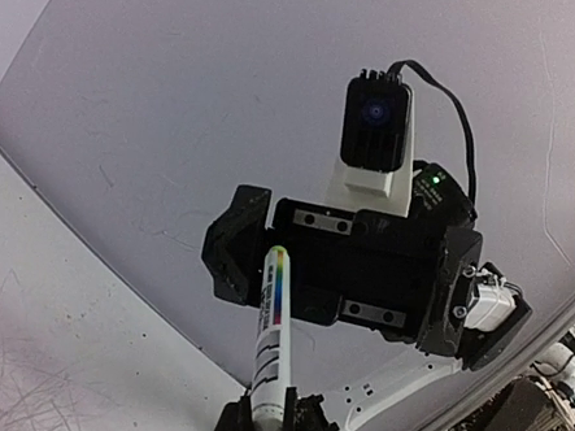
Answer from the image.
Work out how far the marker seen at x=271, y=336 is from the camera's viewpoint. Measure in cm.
Around 12.8 cm.
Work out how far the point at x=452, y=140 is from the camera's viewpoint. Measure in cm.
Around 62.9 cm.
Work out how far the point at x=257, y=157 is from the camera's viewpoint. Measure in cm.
Around 68.2 cm.
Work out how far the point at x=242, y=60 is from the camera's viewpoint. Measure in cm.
Around 65.0 cm.
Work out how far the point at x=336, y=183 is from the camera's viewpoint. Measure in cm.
Around 25.1 cm.
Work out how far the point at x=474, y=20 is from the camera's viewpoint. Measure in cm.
Around 58.0 cm.
